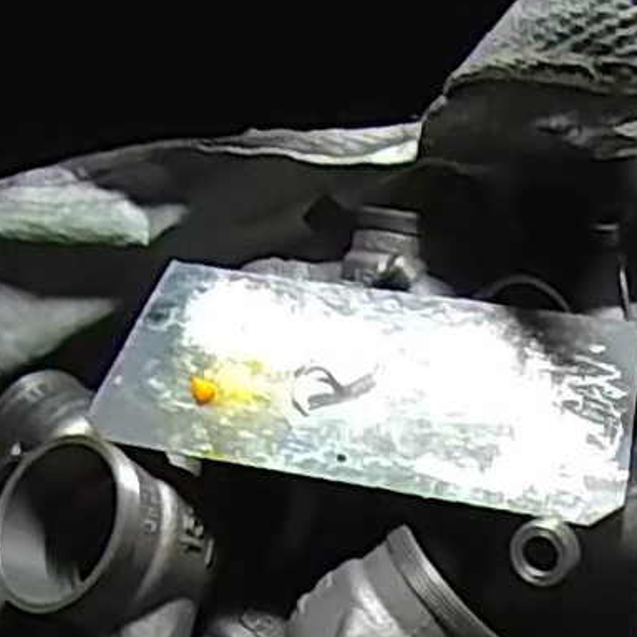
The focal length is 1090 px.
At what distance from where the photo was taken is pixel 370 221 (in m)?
0.644

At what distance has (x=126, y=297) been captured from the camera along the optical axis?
83.9cm

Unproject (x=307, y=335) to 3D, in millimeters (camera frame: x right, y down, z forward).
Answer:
(-5, 9, 532)

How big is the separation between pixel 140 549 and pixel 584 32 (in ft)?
0.937

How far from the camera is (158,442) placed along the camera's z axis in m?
0.490

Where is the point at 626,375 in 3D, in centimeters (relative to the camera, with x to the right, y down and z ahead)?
(14.4, 2.7, 50.2)

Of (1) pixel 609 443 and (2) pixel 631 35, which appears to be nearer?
(2) pixel 631 35

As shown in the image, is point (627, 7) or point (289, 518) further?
point (289, 518)

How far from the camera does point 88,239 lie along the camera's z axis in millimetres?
808

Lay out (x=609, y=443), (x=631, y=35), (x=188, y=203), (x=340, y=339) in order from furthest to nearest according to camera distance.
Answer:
(x=188, y=203) → (x=340, y=339) → (x=609, y=443) → (x=631, y=35)

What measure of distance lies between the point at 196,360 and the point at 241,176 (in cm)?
23.9

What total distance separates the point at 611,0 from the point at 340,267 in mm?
304

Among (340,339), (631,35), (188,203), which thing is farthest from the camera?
(188,203)

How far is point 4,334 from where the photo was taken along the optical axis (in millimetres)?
864

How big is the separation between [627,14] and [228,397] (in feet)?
0.781

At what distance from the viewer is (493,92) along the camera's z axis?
1.624 ft

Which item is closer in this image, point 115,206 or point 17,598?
point 17,598

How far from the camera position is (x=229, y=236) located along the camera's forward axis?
2.514 ft

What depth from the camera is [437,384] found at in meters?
0.501

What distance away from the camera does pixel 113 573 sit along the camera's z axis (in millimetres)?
475

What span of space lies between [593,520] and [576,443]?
0.040 m

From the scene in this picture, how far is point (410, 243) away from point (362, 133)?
0.079m

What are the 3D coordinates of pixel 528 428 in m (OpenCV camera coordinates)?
(0.095, 0.050, 0.485)
